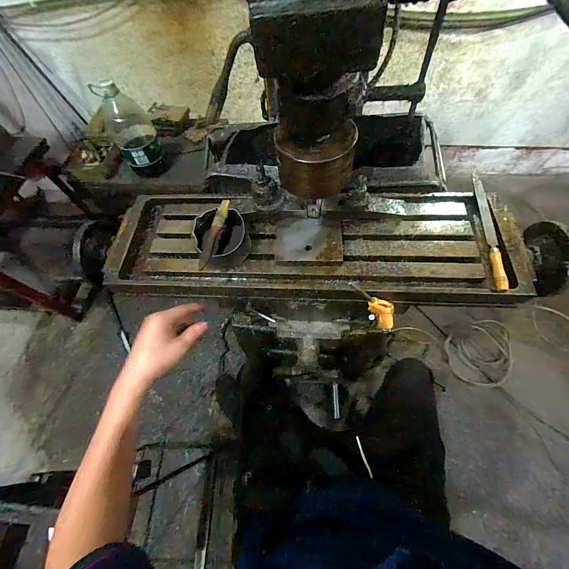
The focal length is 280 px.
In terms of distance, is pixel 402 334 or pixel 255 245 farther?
pixel 402 334

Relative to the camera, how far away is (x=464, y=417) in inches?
45.91

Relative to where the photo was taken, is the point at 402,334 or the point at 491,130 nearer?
the point at 402,334

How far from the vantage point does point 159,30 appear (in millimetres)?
1280

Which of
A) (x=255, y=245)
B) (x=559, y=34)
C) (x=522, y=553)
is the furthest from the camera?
(x=559, y=34)

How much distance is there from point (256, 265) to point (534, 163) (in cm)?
196.3

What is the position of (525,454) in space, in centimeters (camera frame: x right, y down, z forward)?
(95.7, 67.7, 111.0)

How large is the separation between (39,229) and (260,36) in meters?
1.748

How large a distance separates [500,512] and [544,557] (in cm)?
14.7

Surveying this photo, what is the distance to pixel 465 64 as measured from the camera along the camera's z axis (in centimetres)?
125.7

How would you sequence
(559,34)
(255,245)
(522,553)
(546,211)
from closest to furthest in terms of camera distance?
1. (255,245)
2. (522,553)
3. (559,34)
4. (546,211)

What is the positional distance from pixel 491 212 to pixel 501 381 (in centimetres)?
103.3

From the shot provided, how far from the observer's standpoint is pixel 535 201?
151.6cm

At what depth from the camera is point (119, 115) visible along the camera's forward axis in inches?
44.76

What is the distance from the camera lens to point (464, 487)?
3.664ft

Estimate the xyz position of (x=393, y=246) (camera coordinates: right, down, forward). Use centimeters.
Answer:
(21.1, -7.4, 54.1)

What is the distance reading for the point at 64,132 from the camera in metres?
1.707

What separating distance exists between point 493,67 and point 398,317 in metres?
1.218

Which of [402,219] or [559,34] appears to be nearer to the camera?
[402,219]

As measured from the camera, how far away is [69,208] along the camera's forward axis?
161.8cm

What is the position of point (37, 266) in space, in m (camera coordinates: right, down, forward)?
(-1.329, -0.096, 1.503)

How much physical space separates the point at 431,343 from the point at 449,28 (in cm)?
132.1

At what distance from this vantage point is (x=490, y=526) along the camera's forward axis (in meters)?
1.031
